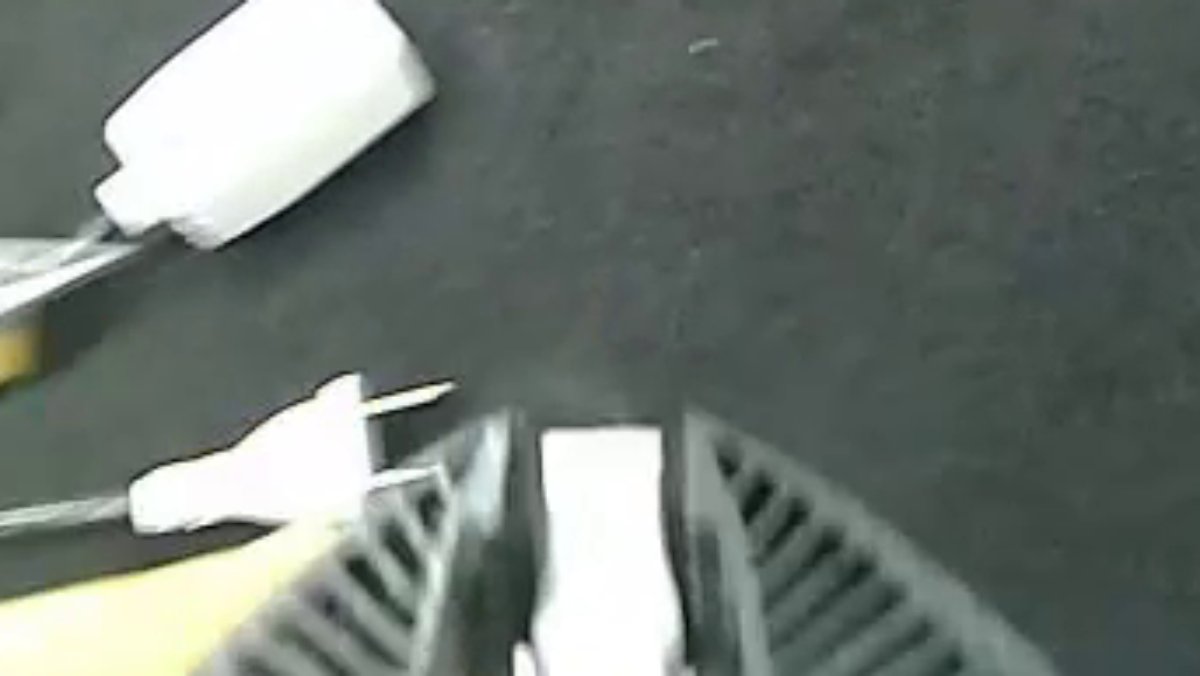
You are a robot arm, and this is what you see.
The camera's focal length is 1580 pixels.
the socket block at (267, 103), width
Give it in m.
A grasp on the socket block at (267, 103) requires a jaw opening of about 0.037m.

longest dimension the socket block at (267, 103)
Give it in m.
The overall length of the socket block at (267, 103) works out to 0.064m.

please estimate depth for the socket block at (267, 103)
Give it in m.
The socket block at (267, 103) lies at roughly 0.289m from the camera.

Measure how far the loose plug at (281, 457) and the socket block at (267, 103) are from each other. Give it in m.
The direct distance between the loose plug at (281, 457) and the socket block at (267, 103) works out to 0.065m.

